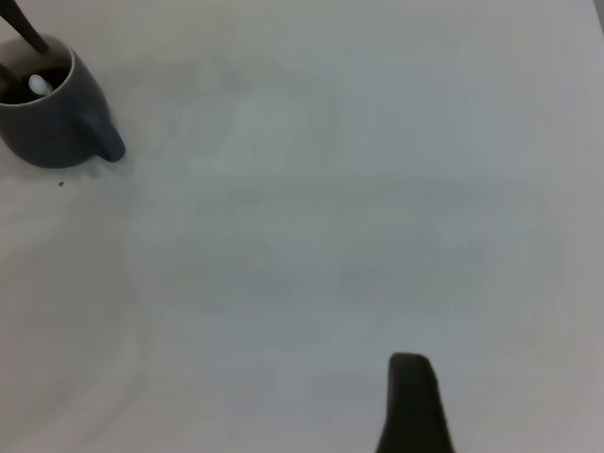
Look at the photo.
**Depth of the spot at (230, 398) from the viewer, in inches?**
approx. 18.3in

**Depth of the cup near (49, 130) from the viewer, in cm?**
approx. 51.0cm

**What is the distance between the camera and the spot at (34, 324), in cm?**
approx. 49.5cm

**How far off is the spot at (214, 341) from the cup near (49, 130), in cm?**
approx. 21.7cm

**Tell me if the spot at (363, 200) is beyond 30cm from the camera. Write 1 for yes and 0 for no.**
1

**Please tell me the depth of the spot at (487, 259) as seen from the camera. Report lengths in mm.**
approx. 521mm

